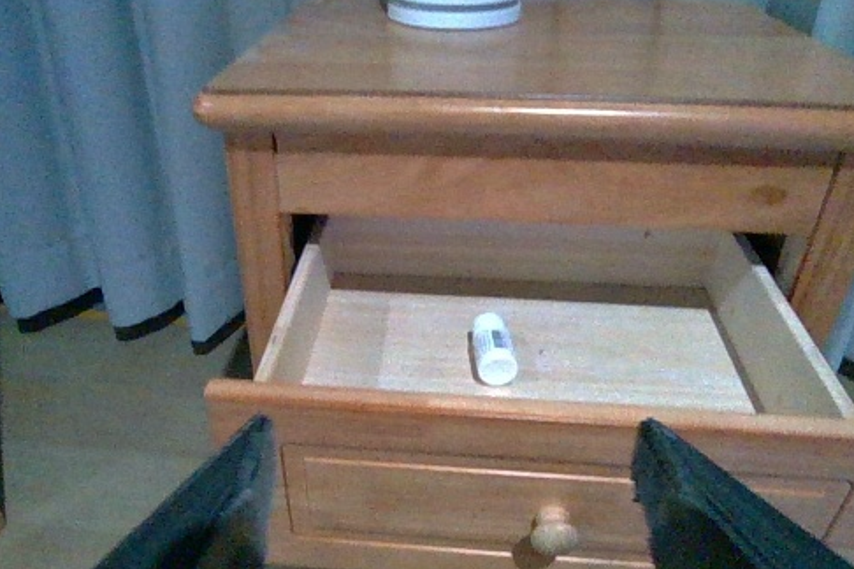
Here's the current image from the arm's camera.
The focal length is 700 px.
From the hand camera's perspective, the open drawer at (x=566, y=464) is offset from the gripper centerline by 0.188 metres down.
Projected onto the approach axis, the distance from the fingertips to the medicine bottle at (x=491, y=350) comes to 0.348 metres.
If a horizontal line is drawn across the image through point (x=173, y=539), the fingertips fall above it.
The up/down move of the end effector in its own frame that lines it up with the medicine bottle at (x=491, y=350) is 0.220 metres down.
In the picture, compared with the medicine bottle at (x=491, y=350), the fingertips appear lower.
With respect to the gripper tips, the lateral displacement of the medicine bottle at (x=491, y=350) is 0.066 metres to the right.
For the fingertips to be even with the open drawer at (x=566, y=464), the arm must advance 0.194 metres.
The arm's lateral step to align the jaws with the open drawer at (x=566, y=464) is 0.083 metres to the right.
